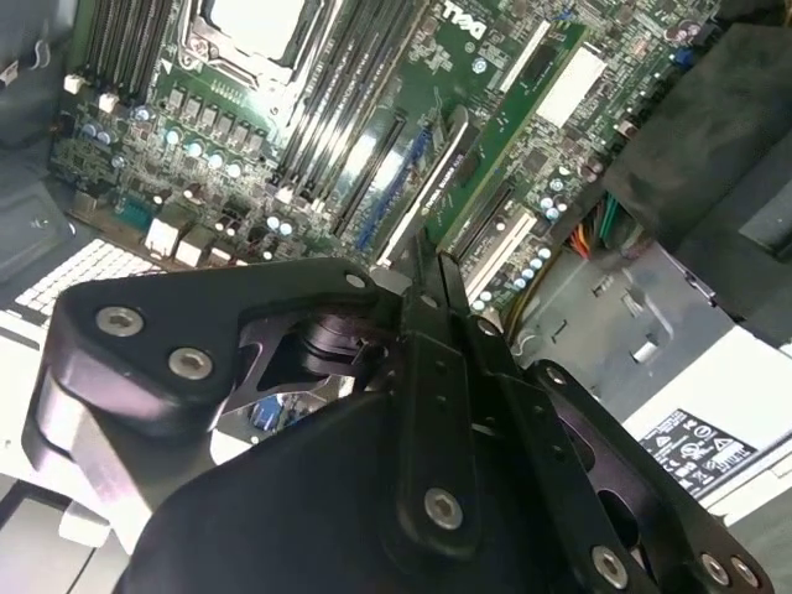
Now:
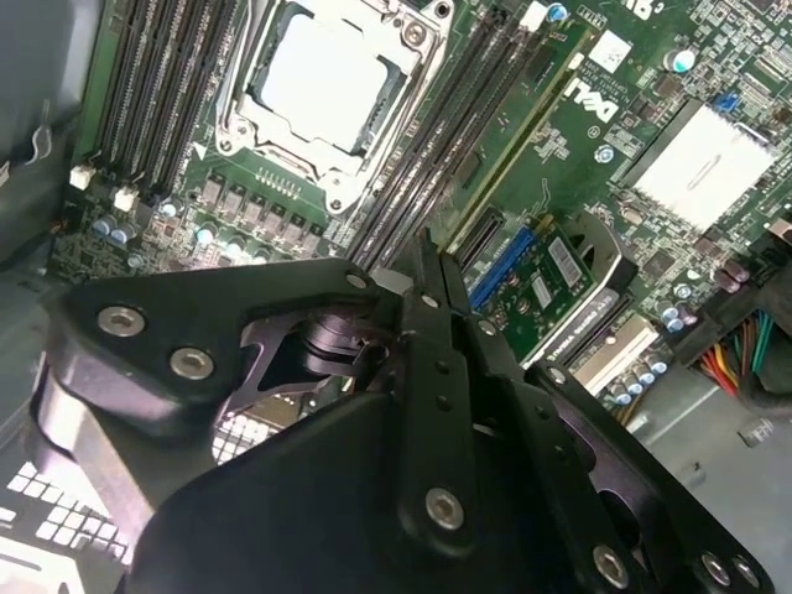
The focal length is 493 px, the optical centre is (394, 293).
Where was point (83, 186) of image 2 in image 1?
[74, 91]
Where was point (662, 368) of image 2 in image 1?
[547, 253]
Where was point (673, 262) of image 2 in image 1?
[546, 160]
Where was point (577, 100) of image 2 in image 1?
[454, 21]
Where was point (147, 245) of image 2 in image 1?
[127, 148]
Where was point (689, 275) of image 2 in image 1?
[561, 171]
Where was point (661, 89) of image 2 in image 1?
[516, 11]
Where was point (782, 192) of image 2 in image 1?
[623, 98]
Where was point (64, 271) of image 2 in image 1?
[61, 172]
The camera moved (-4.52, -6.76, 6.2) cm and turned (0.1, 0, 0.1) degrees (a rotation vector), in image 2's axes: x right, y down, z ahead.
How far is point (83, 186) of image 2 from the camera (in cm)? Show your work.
In image 1: (74, 91)
Lens distortion: small
Without the rotation = (74, 91) rotated by (-0.1, 0, -0.1) degrees = (74, 93)
Parallax in y = 93 − 186 = -93 px
Pixels from centre = 93 − 293 = -200 px
Depth = (focal length × move down − pixels from centre × move ahead) / parallax = (493 × (-6.76) − (-200) × 6.2) / (-93) = (-3332.68 − (-1240)) / (-93) = -2092.68 / (-93) = 22.5 cm
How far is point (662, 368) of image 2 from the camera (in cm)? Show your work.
In image 1: (547, 253)
Lens distortion: small
Without the rotation = (547, 253) rotated by (-0.1, 0, -0.1) degrees = (547, 254)
Parallax in x = 547 − 662 = -115 px
Pixels from centre = 547 − 394 = 153 px
Depth = (focal length × move right − pixels from centre × move ahead) / parallax = (493 × (-4.52) − 153 × 6.2) / (-115) = (-2228.36 − 948.6) / (-115) = -3176.96 / (-115) = 27.6 cm
